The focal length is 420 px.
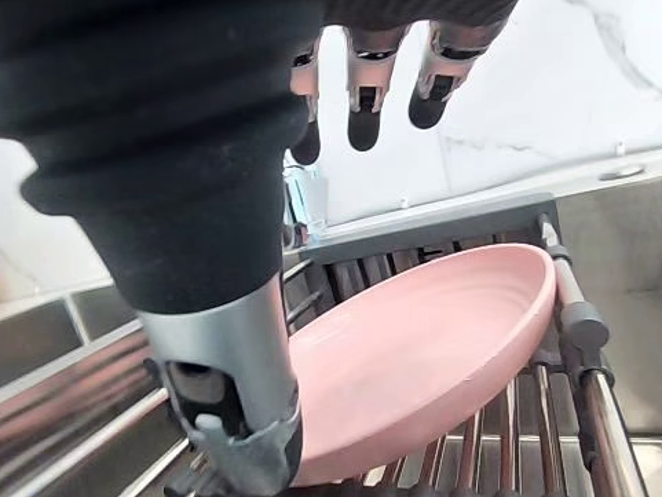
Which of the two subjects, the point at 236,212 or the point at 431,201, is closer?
the point at 236,212

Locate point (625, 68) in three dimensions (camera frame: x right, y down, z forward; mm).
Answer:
(295, -180, 451)

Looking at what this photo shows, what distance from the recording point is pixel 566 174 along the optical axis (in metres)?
0.498

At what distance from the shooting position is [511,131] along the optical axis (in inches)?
19.56

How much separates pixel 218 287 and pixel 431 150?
50.0 centimetres

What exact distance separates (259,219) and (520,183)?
0.512 m

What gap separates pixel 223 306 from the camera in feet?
0.207

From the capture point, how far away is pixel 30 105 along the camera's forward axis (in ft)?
0.142

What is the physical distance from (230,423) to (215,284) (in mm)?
27

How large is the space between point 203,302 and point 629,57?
53.6 centimetres

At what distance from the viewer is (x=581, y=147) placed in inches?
19.11

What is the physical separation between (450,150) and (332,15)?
47.5 centimetres

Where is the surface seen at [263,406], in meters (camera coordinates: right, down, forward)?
(-0.012, 0.028, 0.072)

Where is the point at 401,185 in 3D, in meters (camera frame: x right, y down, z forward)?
(0.089, -0.080, 0.546)

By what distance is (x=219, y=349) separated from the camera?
65mm

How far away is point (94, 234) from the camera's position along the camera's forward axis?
5.6 centimetres

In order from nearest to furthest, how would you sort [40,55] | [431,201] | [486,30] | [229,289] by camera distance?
[40,55], [229,289], [486,30], [431,201]

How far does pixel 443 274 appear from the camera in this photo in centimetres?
29.6

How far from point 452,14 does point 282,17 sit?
1.76 inches

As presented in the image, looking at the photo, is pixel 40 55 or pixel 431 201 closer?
pixel 40 55

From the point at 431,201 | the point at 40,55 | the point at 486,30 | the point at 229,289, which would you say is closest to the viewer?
the point at 40,55

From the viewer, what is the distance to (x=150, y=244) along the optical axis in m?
0.056

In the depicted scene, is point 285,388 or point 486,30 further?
point 486,30
